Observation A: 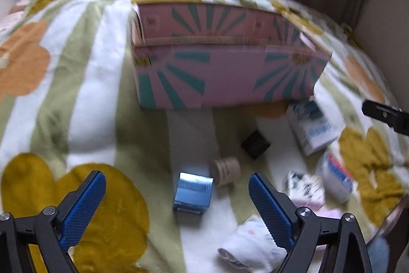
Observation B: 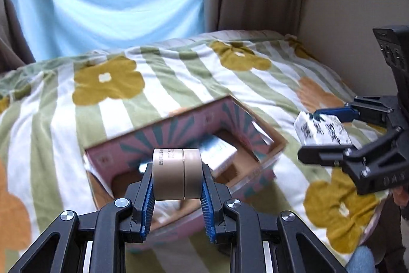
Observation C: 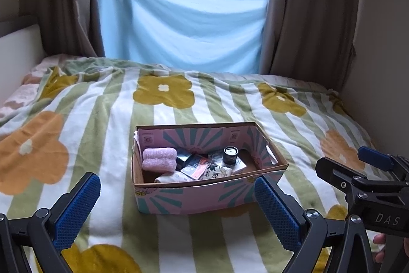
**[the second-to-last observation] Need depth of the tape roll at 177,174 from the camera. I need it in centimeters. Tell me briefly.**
The tape roll at 177,174 sits about 10.5 centimeters away.

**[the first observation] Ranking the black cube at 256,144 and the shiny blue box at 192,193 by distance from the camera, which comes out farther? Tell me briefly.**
The black cube is the more distant one.

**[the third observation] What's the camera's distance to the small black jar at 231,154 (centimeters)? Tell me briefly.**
Estimated at 42.0 centimeters.

